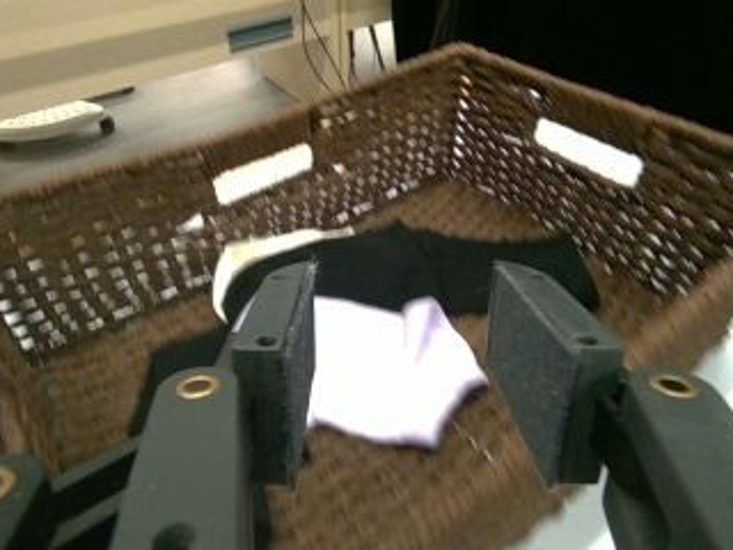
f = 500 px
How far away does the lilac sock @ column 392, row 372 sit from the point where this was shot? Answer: 298 millimeters
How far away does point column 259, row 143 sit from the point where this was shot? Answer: 331 millimeters
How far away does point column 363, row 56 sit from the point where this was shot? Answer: 1817 millimeters
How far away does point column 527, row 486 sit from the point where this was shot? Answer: 178 millimeters
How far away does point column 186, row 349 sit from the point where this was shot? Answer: 303 millimeters
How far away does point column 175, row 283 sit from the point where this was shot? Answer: 344 millimeters
